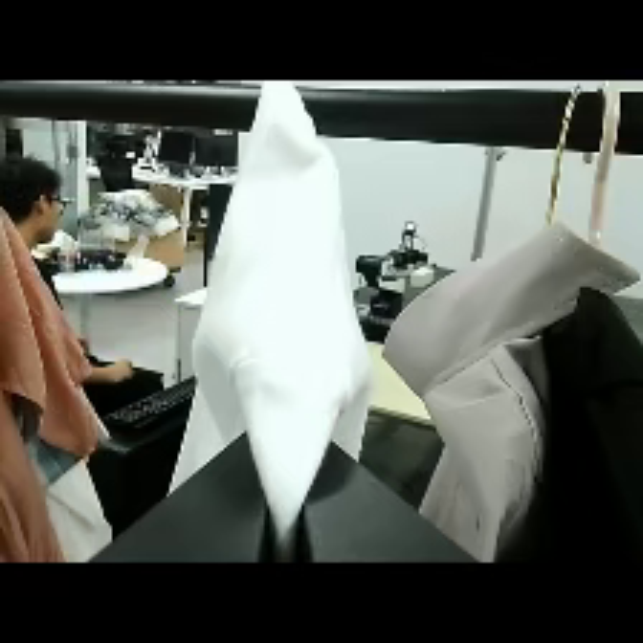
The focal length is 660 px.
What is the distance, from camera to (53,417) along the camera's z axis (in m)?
1.022

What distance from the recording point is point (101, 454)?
309.8 centimetres

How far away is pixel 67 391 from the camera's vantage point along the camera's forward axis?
1019mm

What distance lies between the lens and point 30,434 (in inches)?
40.43
